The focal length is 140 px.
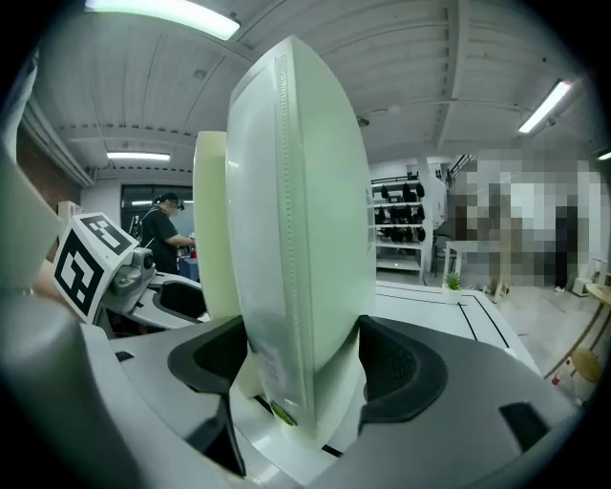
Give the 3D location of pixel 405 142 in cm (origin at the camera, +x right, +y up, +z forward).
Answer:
(230.5, 229.9, 244.1)

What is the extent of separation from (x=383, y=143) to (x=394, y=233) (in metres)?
2.080

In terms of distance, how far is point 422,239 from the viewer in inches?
89.45

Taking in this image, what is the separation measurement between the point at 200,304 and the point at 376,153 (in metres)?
4.206

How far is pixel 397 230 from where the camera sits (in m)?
2.657

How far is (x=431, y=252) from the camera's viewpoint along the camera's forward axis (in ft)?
8.216

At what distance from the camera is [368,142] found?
8.806 ft

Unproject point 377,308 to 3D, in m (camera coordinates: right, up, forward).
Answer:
(0.220, -0.188, 0.377)

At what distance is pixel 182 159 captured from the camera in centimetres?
250.9

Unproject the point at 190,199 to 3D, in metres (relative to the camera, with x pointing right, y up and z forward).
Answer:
(-3.425, 1.401, 3.660)

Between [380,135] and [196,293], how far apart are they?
363.3 centimetres

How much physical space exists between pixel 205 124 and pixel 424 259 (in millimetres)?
4813

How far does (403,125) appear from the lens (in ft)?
6.242

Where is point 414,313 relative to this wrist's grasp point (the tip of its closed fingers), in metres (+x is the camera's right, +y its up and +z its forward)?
(0.316, -0.137, 0.211)

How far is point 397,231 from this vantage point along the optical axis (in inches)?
104.91

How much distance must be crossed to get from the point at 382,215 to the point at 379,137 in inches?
66.61

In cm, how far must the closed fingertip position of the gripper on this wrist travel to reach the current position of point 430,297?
51.3

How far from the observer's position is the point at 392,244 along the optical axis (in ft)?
8.915

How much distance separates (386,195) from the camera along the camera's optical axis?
260.2cm

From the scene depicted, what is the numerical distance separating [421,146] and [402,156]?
0.508 m
